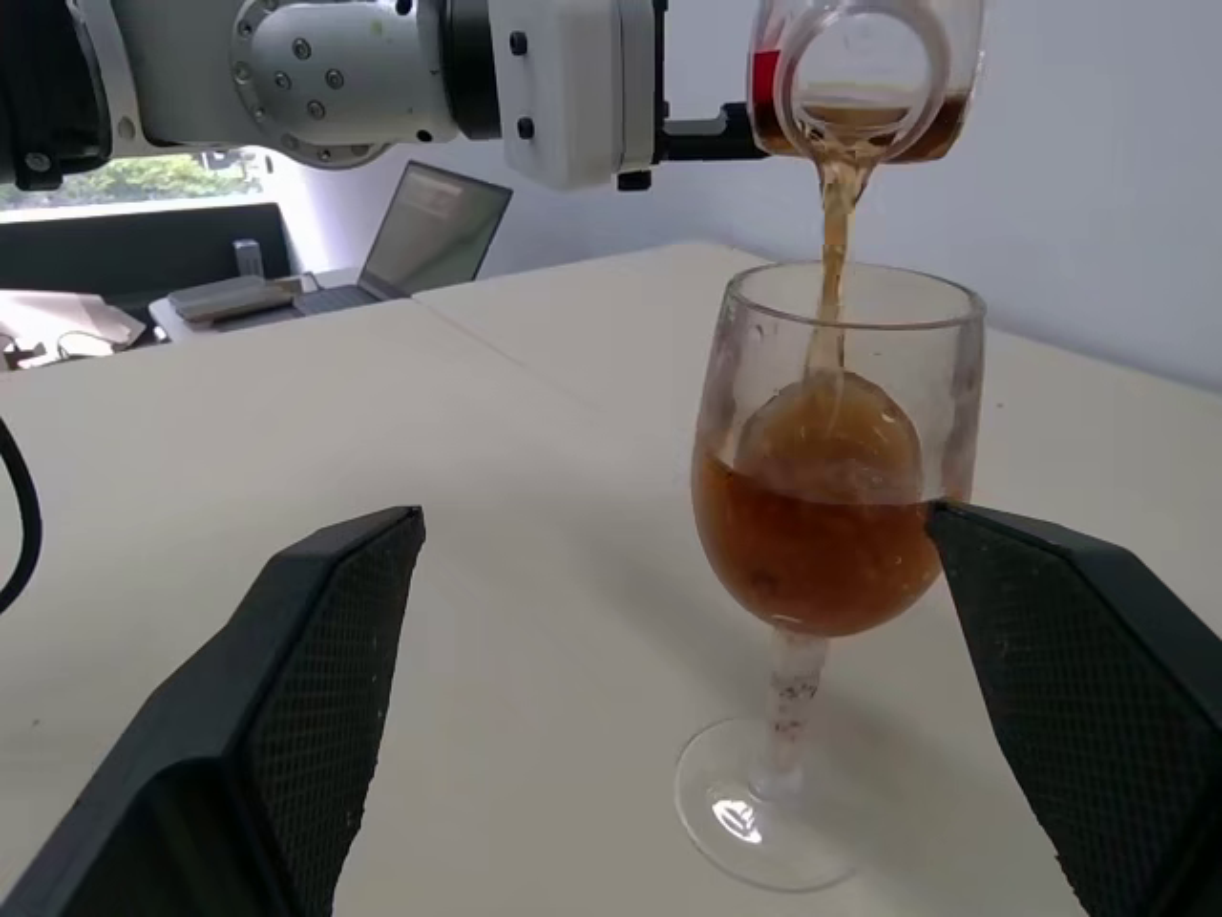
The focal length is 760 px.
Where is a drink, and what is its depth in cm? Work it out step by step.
Location: (812, 526)
Endpoints: (699, 527), (920, 491)
Span in pixels = √((920 − 699)² + (527 − 491)²) = 224 px
Real span ≈ 5.5 cm
Depth = focal length × real span ÷ span in pixels = 760 × 5.5 ÷ 224 = 18.7 cm
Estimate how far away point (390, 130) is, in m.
0.25
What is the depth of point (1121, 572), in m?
0.07
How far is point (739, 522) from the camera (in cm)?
18.5
